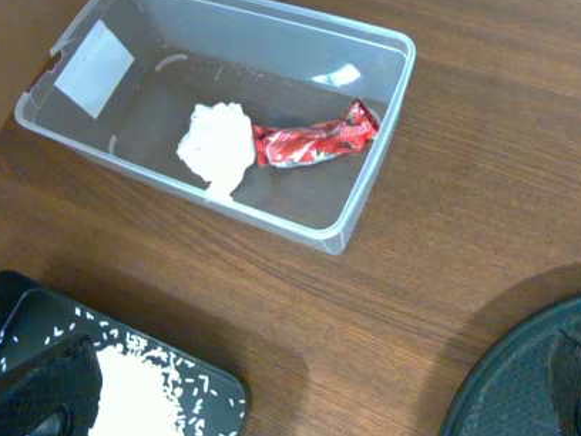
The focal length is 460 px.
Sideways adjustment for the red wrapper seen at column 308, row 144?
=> 1.8 centimetres to the left
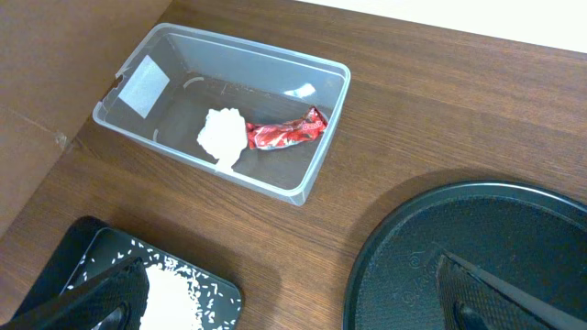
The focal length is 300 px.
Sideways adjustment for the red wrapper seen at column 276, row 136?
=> 2.6 centimetres to the left
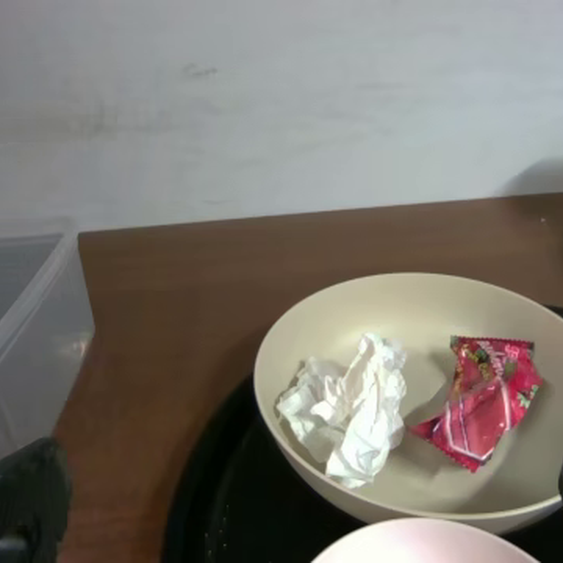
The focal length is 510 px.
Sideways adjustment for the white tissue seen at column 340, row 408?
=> 1.2 centimetres to the right
